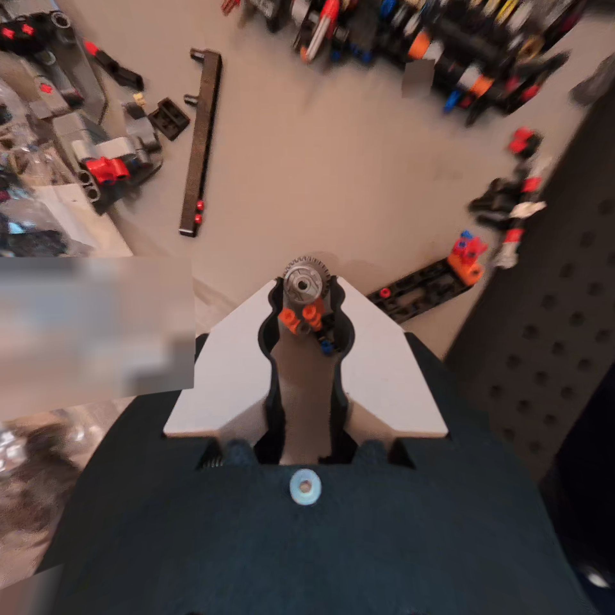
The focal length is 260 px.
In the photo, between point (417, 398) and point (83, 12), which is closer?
point (417, 398)

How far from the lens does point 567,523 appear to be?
0.27 meters

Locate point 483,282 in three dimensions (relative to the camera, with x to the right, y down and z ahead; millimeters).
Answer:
(122, -17, 179)

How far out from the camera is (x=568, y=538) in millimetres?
267

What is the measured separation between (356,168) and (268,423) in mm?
157

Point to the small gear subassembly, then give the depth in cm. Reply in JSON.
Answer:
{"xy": [304, 299], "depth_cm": 13.5}

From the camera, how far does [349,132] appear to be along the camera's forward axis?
0.528ft

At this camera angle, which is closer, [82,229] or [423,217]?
[82,229]

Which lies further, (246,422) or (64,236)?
(64,236)

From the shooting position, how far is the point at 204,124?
0.482 feet

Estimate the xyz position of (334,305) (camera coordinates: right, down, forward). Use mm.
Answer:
(13, -1, 126)

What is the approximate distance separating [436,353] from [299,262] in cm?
11.9

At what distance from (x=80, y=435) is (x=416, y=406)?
0.17 meters

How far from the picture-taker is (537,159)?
0.519 ft

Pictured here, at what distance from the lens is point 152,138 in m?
0.15

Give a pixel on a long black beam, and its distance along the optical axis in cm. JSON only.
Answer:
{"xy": [199, 143], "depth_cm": 14.8}

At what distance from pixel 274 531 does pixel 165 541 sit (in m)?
0.02

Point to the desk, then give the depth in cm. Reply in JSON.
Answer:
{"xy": [332, 186], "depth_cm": 16.4}

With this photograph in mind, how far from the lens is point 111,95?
0.485 ft

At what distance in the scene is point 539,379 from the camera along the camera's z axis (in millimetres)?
168
